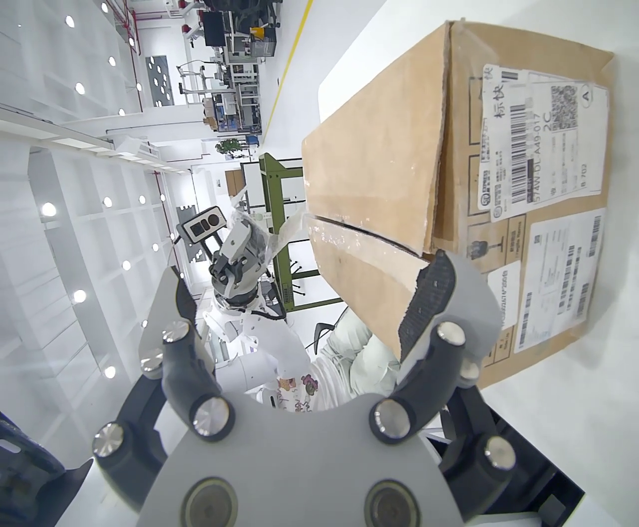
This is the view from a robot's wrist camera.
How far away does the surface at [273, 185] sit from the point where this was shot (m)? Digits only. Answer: 0.926
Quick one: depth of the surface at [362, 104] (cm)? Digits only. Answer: 18.6
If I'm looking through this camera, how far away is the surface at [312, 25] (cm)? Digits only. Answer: 215.5
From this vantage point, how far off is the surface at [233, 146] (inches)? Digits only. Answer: 247.2
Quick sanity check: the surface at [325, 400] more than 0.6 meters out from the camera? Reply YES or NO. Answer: YES.
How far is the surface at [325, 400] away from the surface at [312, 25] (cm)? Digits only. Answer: 304.9
